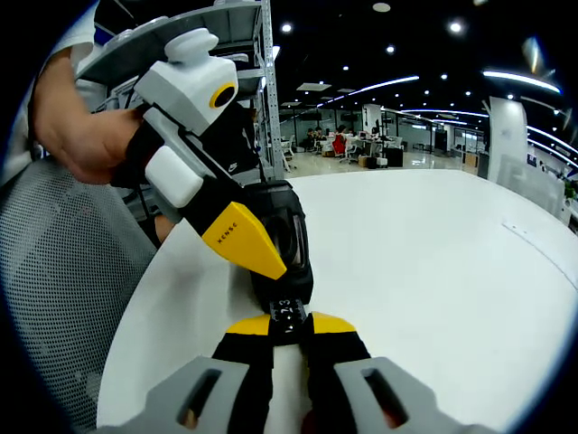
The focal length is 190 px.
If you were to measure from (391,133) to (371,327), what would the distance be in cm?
687.1

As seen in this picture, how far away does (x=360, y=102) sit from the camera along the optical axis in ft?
17.109

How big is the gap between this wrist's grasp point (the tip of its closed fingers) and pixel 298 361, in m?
0.037

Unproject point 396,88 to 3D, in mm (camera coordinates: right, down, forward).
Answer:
(3208, -4151, 4084)

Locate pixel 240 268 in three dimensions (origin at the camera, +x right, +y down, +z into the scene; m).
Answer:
(-0.053, 0.047, 0.189)

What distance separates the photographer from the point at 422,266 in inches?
6.34

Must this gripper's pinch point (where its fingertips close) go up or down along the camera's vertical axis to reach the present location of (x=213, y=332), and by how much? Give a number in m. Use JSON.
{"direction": "down", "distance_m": 0.020}

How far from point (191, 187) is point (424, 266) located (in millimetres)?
209

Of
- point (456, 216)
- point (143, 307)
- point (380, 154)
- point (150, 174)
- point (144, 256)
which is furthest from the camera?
point (380, 154)

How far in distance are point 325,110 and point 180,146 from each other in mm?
6634

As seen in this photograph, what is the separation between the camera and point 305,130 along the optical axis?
5706 millimetres

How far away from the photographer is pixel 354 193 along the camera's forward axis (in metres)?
0.380

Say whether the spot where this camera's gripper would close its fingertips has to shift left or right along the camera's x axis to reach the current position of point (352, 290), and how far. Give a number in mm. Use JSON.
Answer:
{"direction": "right", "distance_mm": 47}

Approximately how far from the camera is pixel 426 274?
0.149 m

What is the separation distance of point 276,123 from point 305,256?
897 mm

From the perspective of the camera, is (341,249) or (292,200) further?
(341,249)

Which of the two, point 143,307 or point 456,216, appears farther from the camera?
point 456,216

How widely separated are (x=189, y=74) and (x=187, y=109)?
0.084ft

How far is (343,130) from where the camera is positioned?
502.6 centimetres

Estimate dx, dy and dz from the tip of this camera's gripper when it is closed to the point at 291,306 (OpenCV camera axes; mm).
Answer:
(-5, -5, -2)

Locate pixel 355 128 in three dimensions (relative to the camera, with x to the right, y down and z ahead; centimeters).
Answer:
(210.5, -316.0, 555.5)

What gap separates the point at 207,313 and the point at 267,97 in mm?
942

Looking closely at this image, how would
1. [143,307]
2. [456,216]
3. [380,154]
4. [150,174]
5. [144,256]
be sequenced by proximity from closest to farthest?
[150,174] → [143,307] → [144,256] → [456,216] → [380,154]

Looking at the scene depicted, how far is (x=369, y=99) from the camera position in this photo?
506.4cm

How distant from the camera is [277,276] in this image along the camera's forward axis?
0.105m

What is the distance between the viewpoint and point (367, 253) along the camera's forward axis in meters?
0.195

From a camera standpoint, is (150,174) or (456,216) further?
(456,216)
